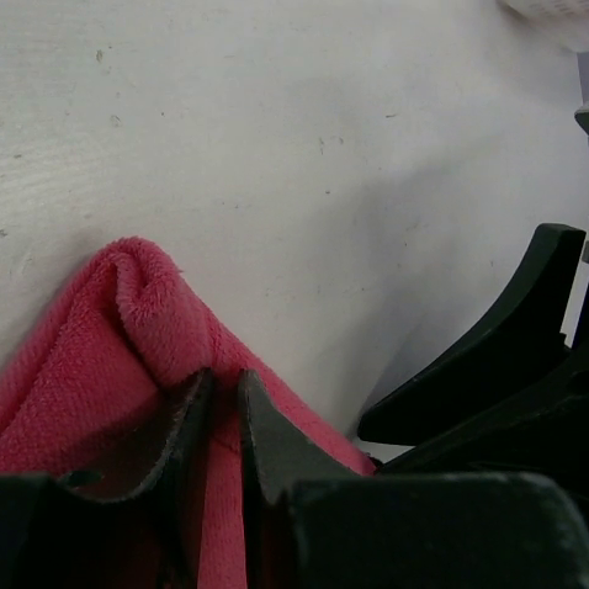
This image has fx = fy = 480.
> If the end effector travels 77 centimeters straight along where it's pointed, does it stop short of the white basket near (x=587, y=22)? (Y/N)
N
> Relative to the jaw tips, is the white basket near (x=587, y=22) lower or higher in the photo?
higher
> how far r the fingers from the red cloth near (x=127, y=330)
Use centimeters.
roughly 3.6 centimeters
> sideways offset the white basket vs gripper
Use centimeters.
right: 26.9 centimeters
